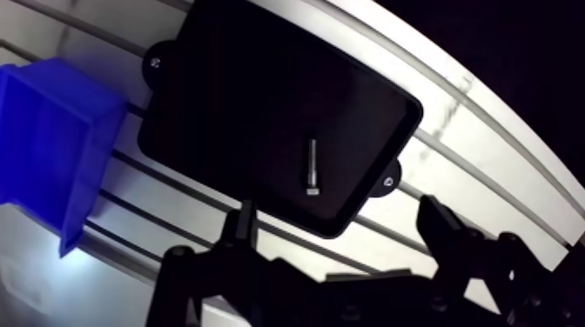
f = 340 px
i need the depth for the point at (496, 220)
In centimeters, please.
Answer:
roughly 31.6 centimeters
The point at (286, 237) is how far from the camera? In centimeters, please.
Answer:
roughly 32.8 centimeters
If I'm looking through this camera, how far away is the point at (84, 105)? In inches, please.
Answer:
roughly 8.3 inches
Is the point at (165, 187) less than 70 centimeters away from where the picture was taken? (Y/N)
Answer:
Y
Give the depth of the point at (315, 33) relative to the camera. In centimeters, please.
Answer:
roughly 24.5 centimeters
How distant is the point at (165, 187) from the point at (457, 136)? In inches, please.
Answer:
roughly 10.9 inches
